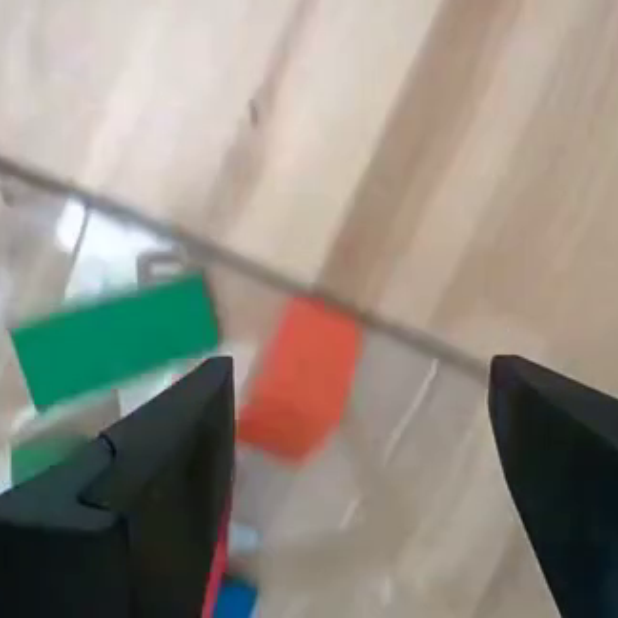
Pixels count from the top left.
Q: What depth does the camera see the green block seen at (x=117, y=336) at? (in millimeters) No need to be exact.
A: That's 210mm.
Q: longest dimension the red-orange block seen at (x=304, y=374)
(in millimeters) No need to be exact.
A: 56mm or so.
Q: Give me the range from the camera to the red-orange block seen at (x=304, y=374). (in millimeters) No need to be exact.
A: 207mm, roughly.
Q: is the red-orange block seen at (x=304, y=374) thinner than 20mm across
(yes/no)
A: No
